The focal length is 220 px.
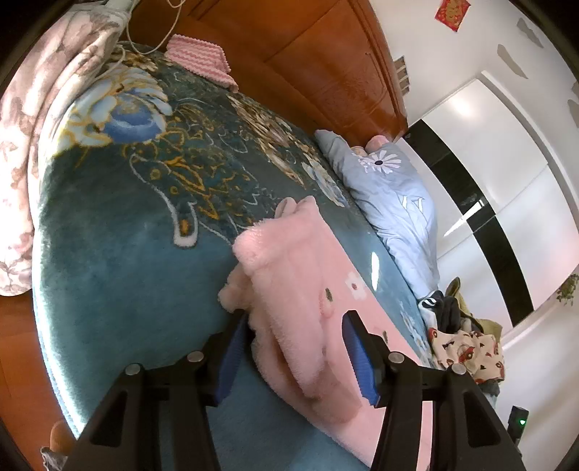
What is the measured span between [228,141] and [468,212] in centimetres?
192.6

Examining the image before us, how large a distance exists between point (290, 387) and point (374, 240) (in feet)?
1.832

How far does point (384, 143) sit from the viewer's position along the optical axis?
3.524 feet

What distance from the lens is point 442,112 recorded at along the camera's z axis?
1.362m

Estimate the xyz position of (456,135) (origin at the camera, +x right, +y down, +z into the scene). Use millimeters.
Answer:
(1438, -1040, 1337)

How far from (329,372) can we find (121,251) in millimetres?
128

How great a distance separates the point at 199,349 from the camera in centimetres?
9.6

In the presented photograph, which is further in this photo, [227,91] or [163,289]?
[227,91]

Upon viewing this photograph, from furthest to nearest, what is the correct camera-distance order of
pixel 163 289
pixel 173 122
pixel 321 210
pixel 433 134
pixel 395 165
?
pixel 433 134 → pixel 395 165 → pixel 321 210 → pixel 173 122 → pixel 163 289

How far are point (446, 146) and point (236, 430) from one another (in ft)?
7.065

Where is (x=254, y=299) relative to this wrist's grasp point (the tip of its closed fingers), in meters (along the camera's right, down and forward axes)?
(-0.021, -0.010, -0.011)

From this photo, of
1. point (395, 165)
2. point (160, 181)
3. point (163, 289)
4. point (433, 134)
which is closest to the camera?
point (163, 289)

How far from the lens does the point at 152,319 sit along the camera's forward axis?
86 mm

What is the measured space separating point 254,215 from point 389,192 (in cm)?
86.5

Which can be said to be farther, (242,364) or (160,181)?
(160,181)

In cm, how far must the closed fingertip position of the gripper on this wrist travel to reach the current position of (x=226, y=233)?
7.6

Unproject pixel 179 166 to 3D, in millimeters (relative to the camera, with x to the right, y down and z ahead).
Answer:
(-93, -72, 155)

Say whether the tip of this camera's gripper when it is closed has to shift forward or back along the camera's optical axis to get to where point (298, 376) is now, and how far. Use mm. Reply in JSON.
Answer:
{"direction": "back", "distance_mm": 26}

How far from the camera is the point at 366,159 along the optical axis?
1044 mm

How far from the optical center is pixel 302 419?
110 mm

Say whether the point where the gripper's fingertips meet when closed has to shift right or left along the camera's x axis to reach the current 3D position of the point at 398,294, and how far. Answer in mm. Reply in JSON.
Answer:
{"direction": "right", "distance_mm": 261}

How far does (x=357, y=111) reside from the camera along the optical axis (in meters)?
0.873

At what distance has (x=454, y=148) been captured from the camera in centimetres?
137.3

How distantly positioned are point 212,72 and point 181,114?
0.959ft

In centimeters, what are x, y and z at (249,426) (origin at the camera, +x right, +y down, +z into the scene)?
(-2.2, 8.6, 8.6)

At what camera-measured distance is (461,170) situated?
1373 millimetres
